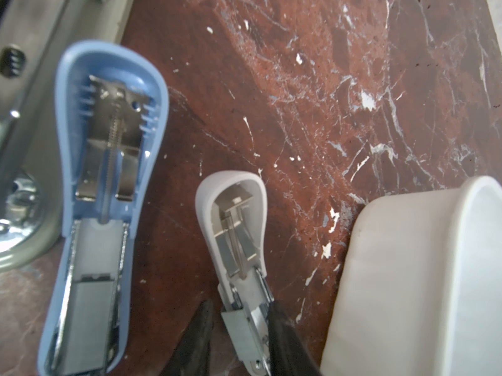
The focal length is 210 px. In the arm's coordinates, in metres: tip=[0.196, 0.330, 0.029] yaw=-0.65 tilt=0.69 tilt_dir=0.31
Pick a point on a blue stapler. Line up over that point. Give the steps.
Blue stapler: pixel (107, 163)
Where the gripper would land: (229, 304)
Gap right in the picture ≈ -0.050 m
Gap up in the picture ≈ 0.057 m
Picture right, in the arm's axes = (cos(yaw), sin(yaw)) = (cos(-0.65), sin(-0.65)) = (0.796, -0.605)
Picture up, in the arm's axes = (-sin(yaw), cos(yaw)) = (0.605, 0.796)
Move = gap right × picture right + gap up × picture up = -0.050 × (0.796, -0.605) + 0.057 × (0.605, 0.796) = (-0.005, 0.076) m
Target = tip + move = (0.196, 0.330) + (-0.005, 0.076) = (0.191, 0.406) m
Distance to move = √((-0.005)² + 0.076²) = 0.076 m
Lined up before moving (within 0.02 m)? 0.076 ≥ 0.02, so no
